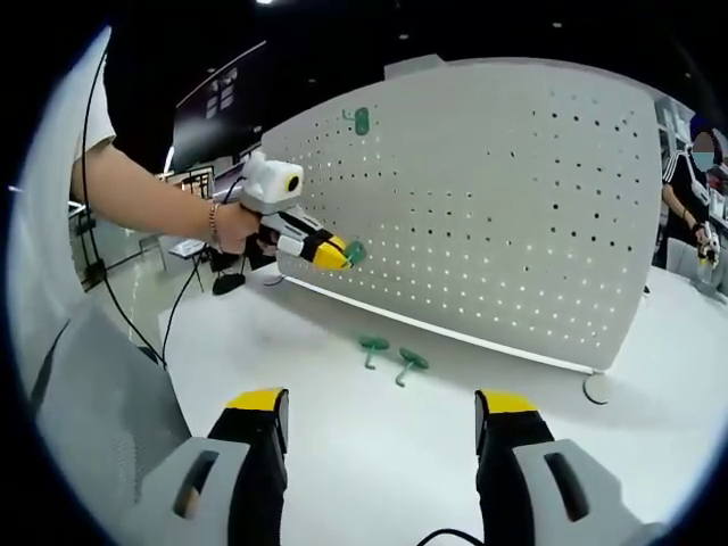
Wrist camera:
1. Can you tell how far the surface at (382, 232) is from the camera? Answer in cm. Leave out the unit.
35.5
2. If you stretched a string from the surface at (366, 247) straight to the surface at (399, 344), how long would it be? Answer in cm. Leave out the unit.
16.0
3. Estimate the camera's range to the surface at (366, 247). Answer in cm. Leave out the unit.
38.4
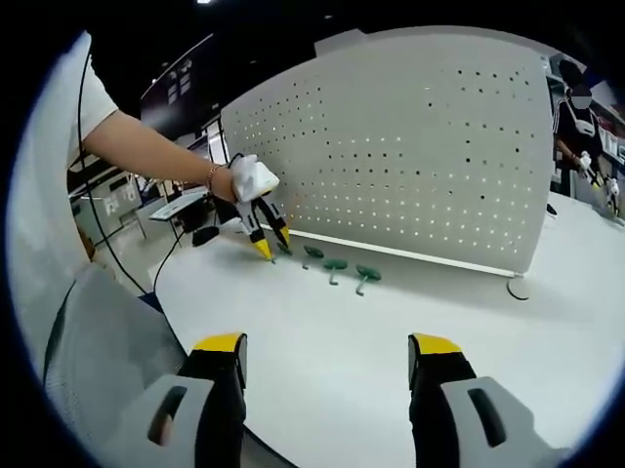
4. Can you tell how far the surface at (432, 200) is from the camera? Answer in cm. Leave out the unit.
28.2
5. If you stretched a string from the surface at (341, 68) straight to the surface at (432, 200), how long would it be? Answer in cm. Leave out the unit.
25.9
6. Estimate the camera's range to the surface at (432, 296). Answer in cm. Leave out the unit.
26.0
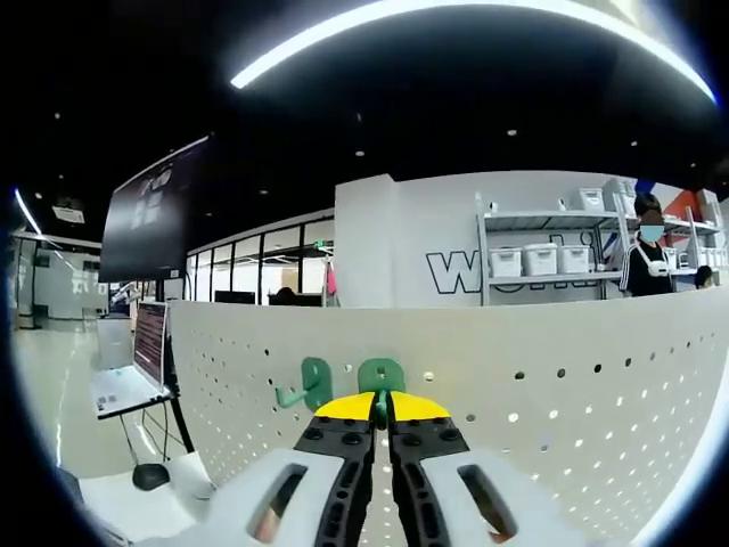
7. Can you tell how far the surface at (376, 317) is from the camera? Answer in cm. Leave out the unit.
14.1
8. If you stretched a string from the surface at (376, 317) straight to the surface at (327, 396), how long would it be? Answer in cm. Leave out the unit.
6.9
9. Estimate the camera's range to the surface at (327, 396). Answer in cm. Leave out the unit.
15.1
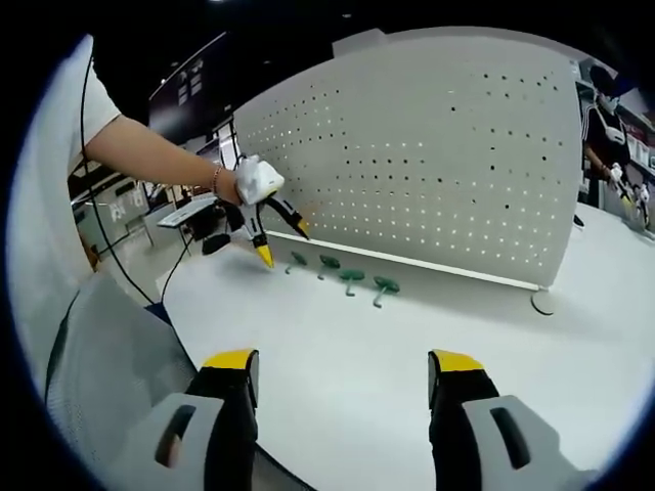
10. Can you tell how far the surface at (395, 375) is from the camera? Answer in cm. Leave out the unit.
19.7
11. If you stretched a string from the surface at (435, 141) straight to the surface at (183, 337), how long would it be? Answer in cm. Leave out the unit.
49.3
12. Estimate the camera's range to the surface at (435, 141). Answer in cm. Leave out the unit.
25.0
